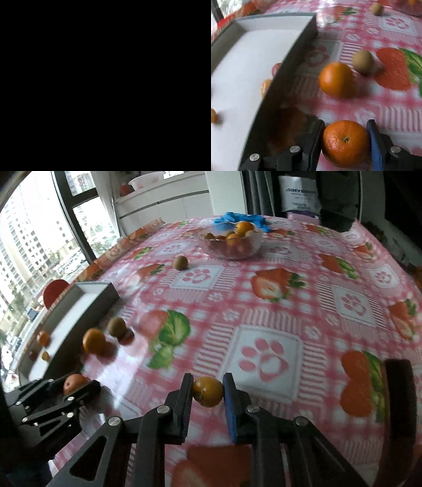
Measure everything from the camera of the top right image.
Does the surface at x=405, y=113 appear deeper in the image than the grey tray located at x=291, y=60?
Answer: no
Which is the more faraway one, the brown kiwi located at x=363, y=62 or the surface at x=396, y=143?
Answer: the brown kiwi located at x=363, y=62
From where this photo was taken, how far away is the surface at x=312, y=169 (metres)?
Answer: 0.068 metres
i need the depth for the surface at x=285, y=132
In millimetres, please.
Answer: 134 millimetres
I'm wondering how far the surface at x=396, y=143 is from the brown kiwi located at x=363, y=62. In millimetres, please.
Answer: 93 millimetres
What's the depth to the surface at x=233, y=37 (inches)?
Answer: 10.3 inches
